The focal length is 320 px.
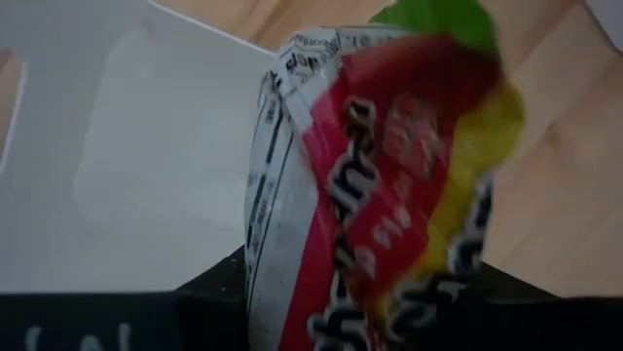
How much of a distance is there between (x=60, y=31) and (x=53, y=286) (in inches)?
6.11

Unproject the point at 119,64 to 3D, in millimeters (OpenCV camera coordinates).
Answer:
(-110, -64, 177)

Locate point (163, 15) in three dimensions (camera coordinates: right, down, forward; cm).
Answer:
(-8.4, -9.1, 17.5)

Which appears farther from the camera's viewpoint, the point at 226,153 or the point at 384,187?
the point at 226,153

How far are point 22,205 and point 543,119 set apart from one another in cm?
33.9

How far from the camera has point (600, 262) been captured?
0.247 m

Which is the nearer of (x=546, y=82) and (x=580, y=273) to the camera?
(x=546, y=82)

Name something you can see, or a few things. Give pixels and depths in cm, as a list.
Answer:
- yellow-orange-green noodle packet (390, 175): 5.6 cm

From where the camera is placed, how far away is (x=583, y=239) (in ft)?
0.788

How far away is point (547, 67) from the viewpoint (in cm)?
20.7

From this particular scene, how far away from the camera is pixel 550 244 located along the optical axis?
0.238 meters

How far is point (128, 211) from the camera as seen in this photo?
7.68 inches

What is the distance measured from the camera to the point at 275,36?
18.4 centimetres

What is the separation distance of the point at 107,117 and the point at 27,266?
0.109 meters

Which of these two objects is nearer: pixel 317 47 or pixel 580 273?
pixel 317 47

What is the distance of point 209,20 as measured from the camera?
0.178m

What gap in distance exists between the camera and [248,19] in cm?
18.1

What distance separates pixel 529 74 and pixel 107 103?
0.265m
